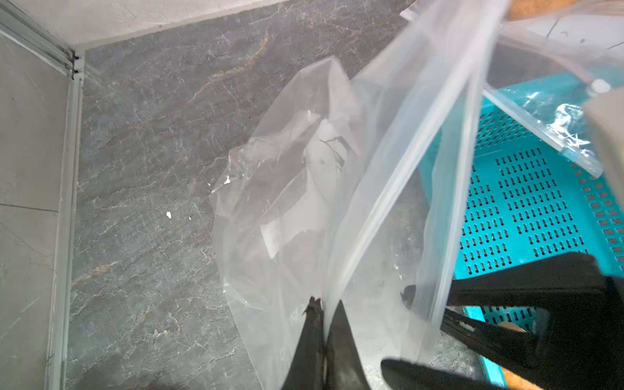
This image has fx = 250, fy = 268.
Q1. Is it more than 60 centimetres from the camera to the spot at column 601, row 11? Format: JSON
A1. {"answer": false}

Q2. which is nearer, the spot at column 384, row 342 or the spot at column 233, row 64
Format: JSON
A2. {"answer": "spot at column 384, row 342"}

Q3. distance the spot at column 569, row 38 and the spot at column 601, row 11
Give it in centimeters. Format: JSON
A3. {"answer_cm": 5.0}

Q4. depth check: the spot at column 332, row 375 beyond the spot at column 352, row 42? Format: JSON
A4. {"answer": false}

